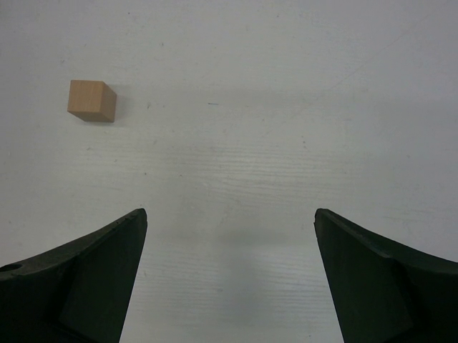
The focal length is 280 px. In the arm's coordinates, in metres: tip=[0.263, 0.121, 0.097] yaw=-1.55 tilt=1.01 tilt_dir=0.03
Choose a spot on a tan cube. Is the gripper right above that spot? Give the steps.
Tan cube: at (91, 98)
Spot straight below the gripper: (236, 211)
Offset right in the picture ≈ -0.128 m
Offset up in the picture ≈ 0.100 m
Picture right, in the arm's axes = (cos(yaw), sin(yaw)) = (cos(-1.55), sin(-1.55)) = (0.021, -1.000)
Picture up, in the arm's axes = (-sin(yaw), cos(yaw)) = (1.000, 0.021)
Move = offset right * picture right + offset up * picture up = -0.128 * (0.021, -1.000) + 0.100 * (1.000, 0.021) = (0.097, 0.130) m
Goal = tip + move = (0.263, 0.121) + (0.097, 0.130) = (0.360, 0.251) m
Distance to move = sqrt(0.097^2 + 0.130^2) = 0.162 m
Lined up (within 0.02 m)? 0.162 >= 0.02, so no
